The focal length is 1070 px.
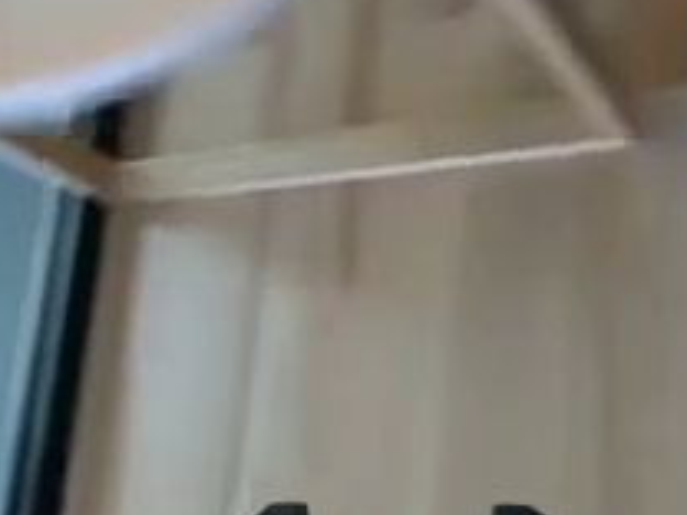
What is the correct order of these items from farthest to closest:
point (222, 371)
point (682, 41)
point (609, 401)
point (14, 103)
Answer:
point (222, 371), point (682, 41), point (609, 401), point (14, 103)

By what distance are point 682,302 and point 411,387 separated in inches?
4.06

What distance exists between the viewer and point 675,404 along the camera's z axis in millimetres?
352

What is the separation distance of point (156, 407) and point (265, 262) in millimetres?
80

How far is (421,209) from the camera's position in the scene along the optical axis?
0.428 metres

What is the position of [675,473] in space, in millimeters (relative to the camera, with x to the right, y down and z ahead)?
(108, 71, 345)

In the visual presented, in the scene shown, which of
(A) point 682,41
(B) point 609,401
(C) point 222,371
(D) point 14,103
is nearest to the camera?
(D) point 14,103

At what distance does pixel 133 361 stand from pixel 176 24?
33.2 cm

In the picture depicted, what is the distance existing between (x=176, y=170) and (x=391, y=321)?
0.456 feet

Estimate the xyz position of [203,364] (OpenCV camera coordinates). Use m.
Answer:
(-0.061, 0.047, 0.459)

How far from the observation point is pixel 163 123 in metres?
0.517

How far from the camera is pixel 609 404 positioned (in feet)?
1.195

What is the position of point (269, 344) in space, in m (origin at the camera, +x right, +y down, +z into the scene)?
(-0.031, 0.037, 0.445)

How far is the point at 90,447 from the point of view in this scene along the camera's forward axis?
478mm

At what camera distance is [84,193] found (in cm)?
50.3

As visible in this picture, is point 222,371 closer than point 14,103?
No

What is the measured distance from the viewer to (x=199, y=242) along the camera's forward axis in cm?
48.1

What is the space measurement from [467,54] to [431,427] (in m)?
0.151

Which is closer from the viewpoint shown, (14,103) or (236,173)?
(14,103)

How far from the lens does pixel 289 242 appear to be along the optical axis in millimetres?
456

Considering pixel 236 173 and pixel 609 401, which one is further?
pixel 236 173

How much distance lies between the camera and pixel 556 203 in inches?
15.68

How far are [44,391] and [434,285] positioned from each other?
0.193 m
